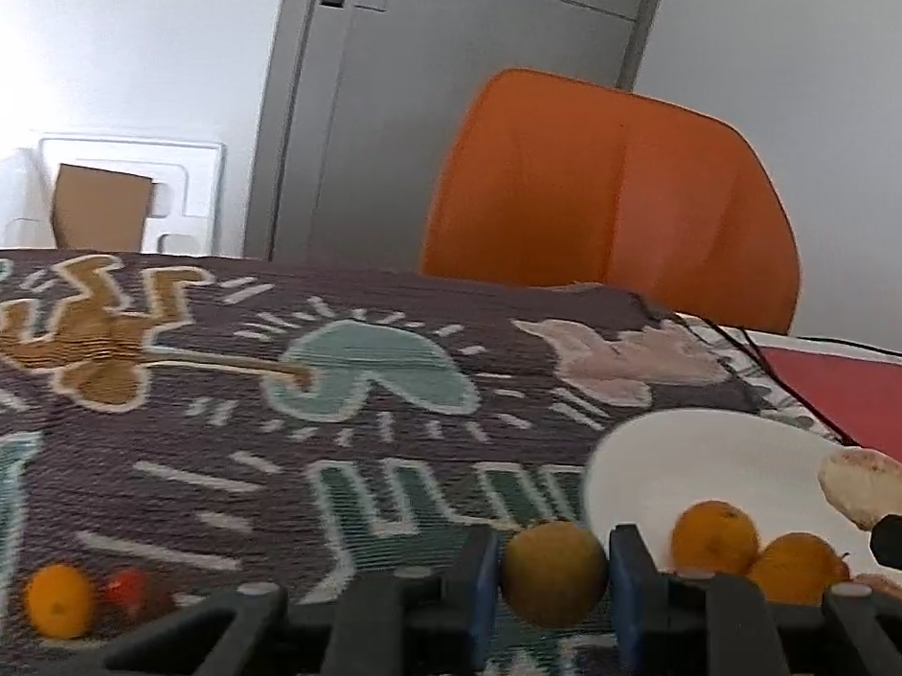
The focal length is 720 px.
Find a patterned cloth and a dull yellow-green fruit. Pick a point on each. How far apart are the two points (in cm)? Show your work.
Patterned cloth: at (201, 421), depth ≈ 29.9 cm
Dull yellow-green fruit: at (552, 564), depth ≈ 13.1 cm
Gap in the image plane ≈ 16.3 cm
Depth gap = 29.9 - 13.1 = 16.8 cm
Distance = sqrt(gap in the image plane^2 + depth gap^2) = sqrt(16.3^2 + 16.8^2) = 23.4 cm
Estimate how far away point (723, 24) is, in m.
1.396
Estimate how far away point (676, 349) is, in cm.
50.7
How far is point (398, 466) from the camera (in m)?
0.315
